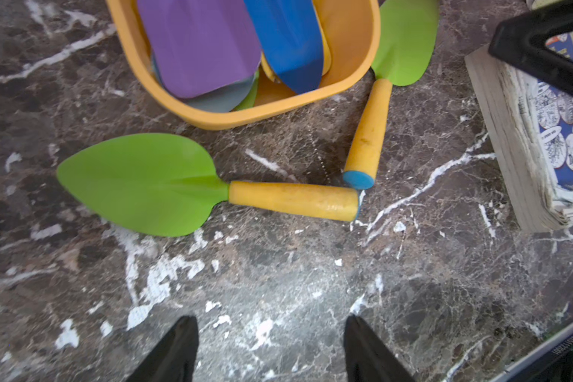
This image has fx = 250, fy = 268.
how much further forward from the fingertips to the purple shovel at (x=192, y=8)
14.9 cm
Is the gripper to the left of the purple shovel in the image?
No
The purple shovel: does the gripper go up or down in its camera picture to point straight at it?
Up
